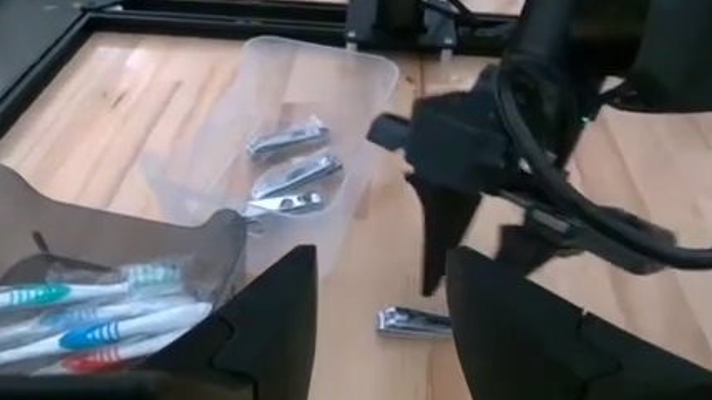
Pick the nearer of the spot at [440, 17] and the spot at [168, 228]. the spot at [168, 228]
Pick the nearer of the spot at [160, 153] and the spot at [420, 314]. the spot at [420, 314]
Pick the nearer of the spot at [95, 118] and the spot at [410, 19]. the spot at [95, 118]
If I'm looking through this camera, how far away is the spot at [276, 367]? A rough figure will do. 7 centimeters
What's the 3D distance the spot at [168, 228] to the spot at [410, 19]? A rough figure will do. 37 centimeters
Determine the distance from the spot at [276, 367] to the spot at [160, 153]. A rough figure will do. 43 centimeters
Say how far the spot at [95, 118] is from the spot at [440, 17]. A rough figure will do. 39 centimeters
